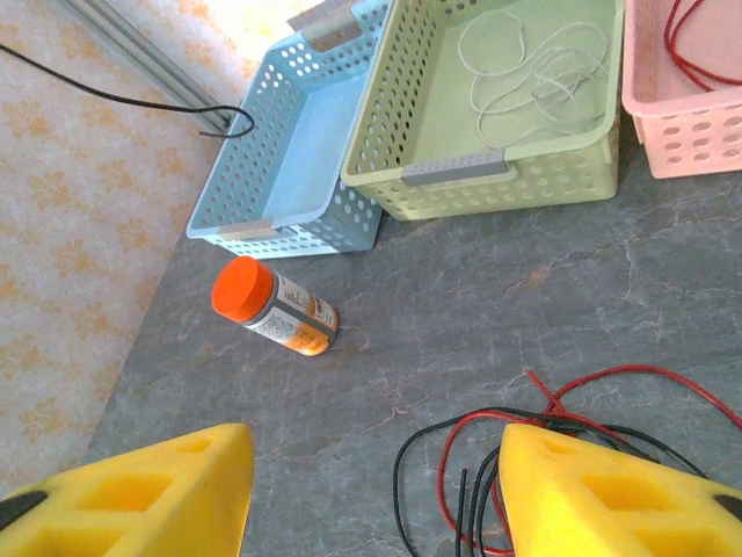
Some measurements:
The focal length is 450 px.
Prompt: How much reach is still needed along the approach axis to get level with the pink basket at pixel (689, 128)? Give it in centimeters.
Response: 20.6 cm.

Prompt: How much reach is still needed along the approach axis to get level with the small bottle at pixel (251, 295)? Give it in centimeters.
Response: 23.5 cm.

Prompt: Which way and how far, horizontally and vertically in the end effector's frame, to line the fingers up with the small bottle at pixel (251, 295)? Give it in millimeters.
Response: Left by 95 mm and down by 93 mm.

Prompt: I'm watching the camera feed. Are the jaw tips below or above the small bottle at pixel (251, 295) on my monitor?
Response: Below.

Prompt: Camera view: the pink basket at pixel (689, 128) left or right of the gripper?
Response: Right.

